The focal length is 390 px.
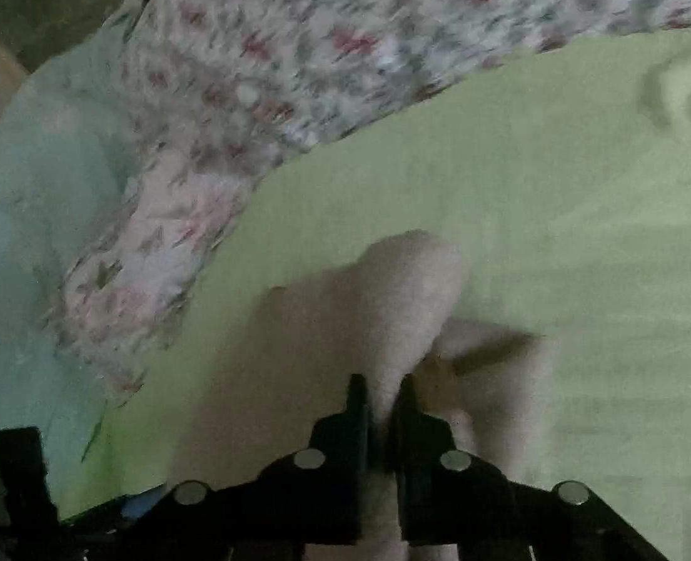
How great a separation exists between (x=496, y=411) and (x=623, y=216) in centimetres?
14.2

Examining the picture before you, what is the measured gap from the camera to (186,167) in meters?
0.574

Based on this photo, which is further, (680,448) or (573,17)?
(573,17)

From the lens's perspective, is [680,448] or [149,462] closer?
[680,448]

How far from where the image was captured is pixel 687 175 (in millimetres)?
168

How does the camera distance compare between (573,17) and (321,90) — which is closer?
(573,17)

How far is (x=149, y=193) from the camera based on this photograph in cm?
55.5

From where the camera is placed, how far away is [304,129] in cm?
43.0

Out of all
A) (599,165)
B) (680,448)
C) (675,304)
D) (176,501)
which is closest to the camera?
(176,501)

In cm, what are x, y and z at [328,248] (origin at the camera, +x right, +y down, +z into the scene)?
(-1.5, -2.7, 32.9)

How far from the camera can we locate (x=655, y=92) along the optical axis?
208 millimetres

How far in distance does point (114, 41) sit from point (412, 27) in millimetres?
673

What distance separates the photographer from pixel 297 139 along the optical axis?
441 millimetres

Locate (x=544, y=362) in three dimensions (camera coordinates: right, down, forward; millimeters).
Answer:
(97, 40, 168)

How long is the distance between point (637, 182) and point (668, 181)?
23 mm

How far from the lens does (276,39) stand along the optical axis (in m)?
0.369

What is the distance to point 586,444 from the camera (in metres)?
0.135

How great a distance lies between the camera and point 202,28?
1.290 feet

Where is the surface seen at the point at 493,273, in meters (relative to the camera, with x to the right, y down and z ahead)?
(0.091, -0.004, 0.225)

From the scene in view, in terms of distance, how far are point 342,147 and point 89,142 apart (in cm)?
48.8

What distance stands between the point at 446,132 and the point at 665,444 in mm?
298

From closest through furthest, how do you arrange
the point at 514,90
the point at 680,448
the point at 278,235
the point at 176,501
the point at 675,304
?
the point at 176,501, the point at 680,448, the point at 675,304, the point at 514,90, the point at 278,235

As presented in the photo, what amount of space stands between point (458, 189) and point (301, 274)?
0.150m
